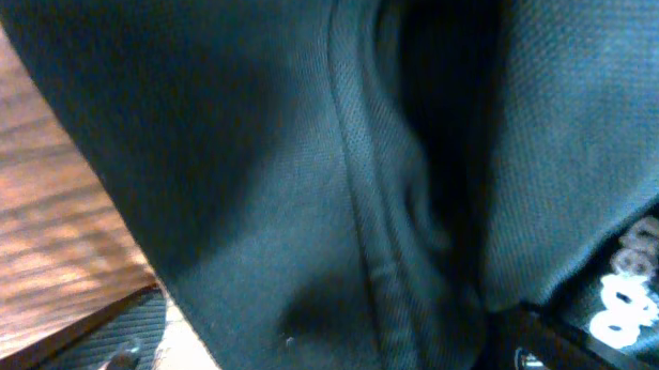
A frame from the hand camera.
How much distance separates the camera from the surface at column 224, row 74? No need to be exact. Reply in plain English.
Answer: 8cm.
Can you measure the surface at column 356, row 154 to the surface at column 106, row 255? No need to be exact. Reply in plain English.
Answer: Around 7cm, point to point.
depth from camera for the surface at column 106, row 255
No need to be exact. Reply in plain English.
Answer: 9cm, roughly.
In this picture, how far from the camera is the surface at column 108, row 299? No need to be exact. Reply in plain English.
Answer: It's about 9cm away.
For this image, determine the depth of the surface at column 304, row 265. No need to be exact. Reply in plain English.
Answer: Its depth is about 9cm.
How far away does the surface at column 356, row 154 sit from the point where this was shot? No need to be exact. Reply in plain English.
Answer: Estimated at 9cm.
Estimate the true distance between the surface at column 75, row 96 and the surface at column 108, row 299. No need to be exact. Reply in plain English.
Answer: About 5cm.
